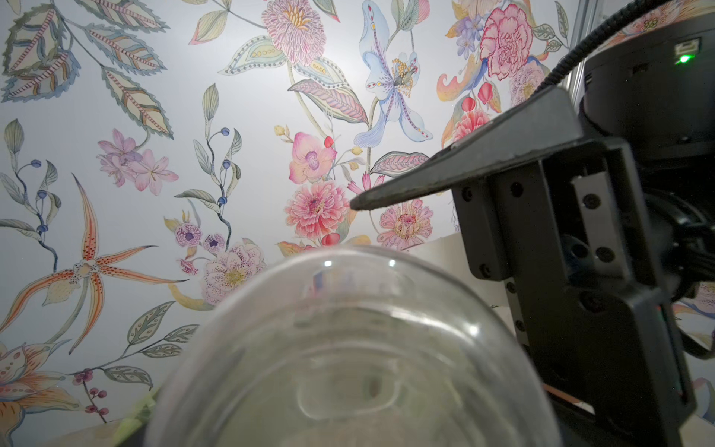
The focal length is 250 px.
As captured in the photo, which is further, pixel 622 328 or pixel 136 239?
pixel 136 239

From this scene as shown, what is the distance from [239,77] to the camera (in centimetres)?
39.5

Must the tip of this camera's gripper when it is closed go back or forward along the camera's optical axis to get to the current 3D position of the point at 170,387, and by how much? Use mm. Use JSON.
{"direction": "back", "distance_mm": 39}

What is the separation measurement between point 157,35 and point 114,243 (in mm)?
290

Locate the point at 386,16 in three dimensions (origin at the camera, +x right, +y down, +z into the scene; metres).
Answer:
(0.060, -0.349, 0.465)

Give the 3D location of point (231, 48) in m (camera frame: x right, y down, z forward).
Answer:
(-0.188, -0.242, 0.382)

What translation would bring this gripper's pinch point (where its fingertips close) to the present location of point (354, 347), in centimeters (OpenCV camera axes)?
(0.0, -1.9, -3.0)

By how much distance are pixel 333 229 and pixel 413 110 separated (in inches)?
11.39

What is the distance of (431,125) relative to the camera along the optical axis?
555 mm

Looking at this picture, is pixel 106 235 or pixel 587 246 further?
pixel 106 235

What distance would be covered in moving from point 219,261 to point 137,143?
20.5 cm

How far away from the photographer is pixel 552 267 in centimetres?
10.0

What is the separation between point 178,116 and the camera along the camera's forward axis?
0.38 m

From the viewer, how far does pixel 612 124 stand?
0.413 ft

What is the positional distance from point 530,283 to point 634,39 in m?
0.11

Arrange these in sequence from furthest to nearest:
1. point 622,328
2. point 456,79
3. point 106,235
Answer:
point 456,79 > point 106,235 > point 622,328

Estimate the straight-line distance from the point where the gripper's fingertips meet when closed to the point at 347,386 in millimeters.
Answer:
39

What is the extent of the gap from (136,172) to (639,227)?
0.51 metres

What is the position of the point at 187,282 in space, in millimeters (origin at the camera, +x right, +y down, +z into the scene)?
(-286, 104, 431)

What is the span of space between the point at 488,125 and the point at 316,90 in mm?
420

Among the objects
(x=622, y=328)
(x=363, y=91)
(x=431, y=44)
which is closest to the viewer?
(x=622, y=328)

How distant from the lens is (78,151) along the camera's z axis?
0.34m

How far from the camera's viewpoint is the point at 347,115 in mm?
476

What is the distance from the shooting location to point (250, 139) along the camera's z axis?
420mm

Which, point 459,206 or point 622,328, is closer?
point 622,328

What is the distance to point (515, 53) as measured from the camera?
604 mm

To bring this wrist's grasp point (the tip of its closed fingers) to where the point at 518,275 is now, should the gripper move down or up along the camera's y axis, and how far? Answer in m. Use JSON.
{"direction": "up", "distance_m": 0.025}
